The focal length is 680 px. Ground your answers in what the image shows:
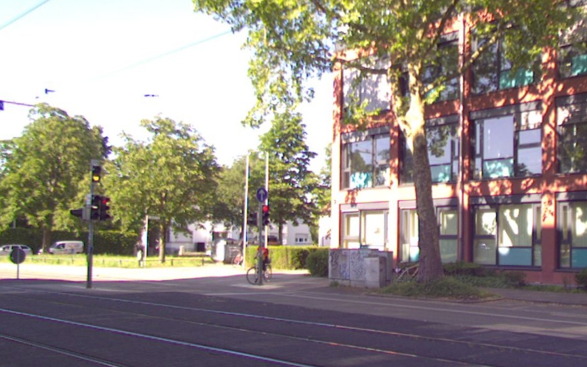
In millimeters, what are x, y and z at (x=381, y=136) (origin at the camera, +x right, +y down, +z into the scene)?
(3915, -1985, 29308)

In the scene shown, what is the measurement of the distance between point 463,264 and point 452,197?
8.53 ft

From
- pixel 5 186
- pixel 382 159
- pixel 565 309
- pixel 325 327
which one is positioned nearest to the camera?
pixel 325 327

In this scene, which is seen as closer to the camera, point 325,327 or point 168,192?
point 325,327

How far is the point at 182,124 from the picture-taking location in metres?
44.5

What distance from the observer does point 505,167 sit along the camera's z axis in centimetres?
2427

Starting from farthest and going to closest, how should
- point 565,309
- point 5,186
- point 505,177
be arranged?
1. point 5,186
2. point 505,177
3. point 565,309

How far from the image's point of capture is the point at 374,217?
30004 mm

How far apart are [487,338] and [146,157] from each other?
3321 cm

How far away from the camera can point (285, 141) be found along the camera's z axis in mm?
48131

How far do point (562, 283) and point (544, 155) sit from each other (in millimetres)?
7385

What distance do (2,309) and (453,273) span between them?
1442cm

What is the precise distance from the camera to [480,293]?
63.0 feet

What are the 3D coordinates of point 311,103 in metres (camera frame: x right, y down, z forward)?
(0.85, -3.22, 28.40)

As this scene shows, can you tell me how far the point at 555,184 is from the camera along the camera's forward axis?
22.2 m

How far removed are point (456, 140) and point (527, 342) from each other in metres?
17.1

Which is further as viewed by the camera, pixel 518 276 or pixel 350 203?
pixel 350 203

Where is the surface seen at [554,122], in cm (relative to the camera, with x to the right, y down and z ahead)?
(903, -207, 2253)

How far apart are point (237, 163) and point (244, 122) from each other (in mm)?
48498

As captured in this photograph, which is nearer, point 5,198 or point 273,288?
point 273,288

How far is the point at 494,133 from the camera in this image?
25.6m

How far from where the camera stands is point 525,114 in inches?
926

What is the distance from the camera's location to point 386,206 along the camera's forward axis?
28.8 meters
